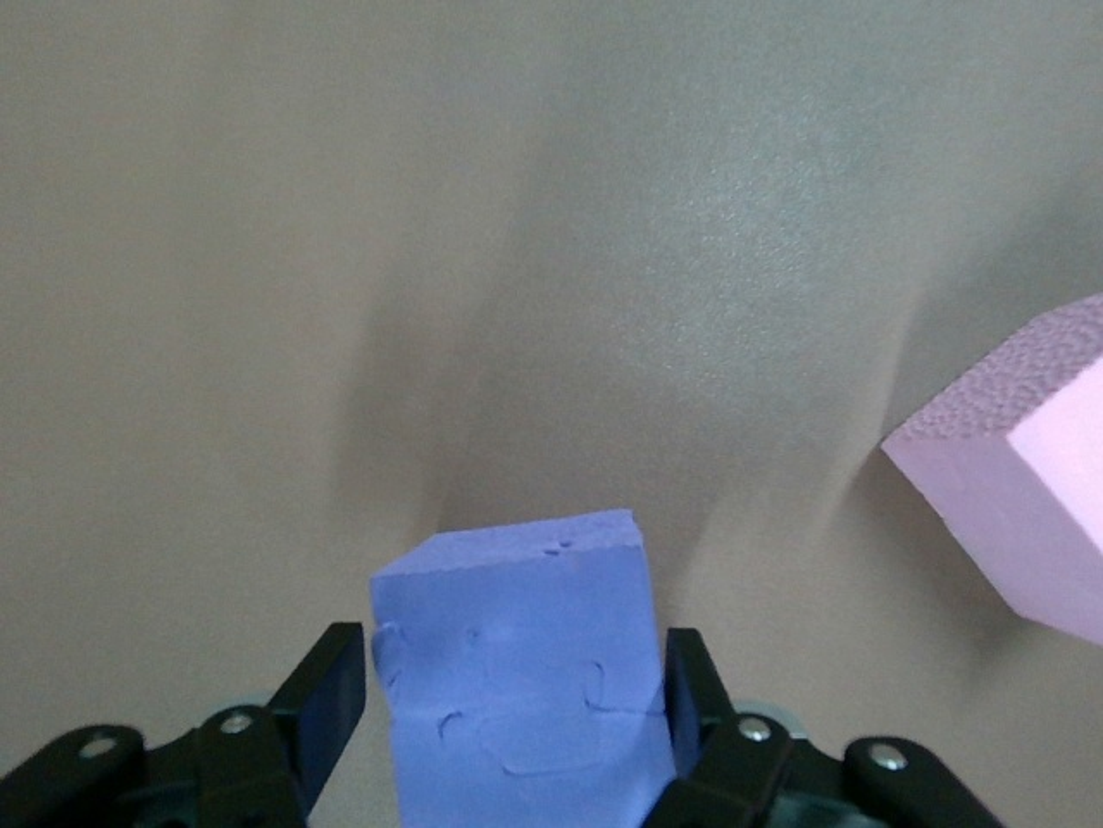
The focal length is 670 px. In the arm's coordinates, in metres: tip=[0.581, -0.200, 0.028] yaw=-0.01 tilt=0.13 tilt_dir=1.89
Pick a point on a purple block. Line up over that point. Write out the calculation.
Purple block: pixel (517, 666)
Spot straight below the gripper: (515, 674)
Gap right in the image ≈ 0.004 m
Gap up in the image ≈ 0.010 m
Image right, in the arm's axes = (cos(yaw), sin(yaw)) = (cos(-0.01), sin(-0.01)) = (1.000, -0.010)
Image up, in the arm's axes = (-sin(yaw), cos(yaw)) = (0.010, 1.000)
Move = gap right · image right + gap up · image up = 0.004 · (1.000, -0.010) + 0.010 · (0.010, 1.000) = (0.004, 0.010) m
Goal = tip + move = (0.581, -0.200) + (0.004, 0.010) = (0.585, -0.190) m
Distance to move = √(0.004² + 0.010²) = 0.011 m
Lined up before moving (within 0.02 m)? 0.011 < 0.02, so yes
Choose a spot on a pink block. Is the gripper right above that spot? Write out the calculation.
Pink block: pixel (1024, 499)
Spot straight below the gripper: (515, 674)
Gap right in the image ≈ 0.115 m
Gap up in the image ≈ 0.042 m
Image right, in the arm's axes = (cos(yaw), sin(yaw)) = (cos(-0.01), sin(-0.01)) = (1.000, -0.010)
Image up, in the arm's axes = (-sin(yaw), cos(yaw)) = (0.010, 1.000)
Move = gap right · image right + gap up · image up = 0.115 · (1.000, -0.010) + 0.042 · (0.010, 1.000) = (0.115, 0.041) m
Goal = tip + move = (0.581, -0.200) + (0.115, 0.041) = (0.696, -0.159) m
Distance to move = √(0.115² + 0.041²) = 0.122 m
Lined up (within 0.02 m)? 0.122 ≥ 0.02, so no
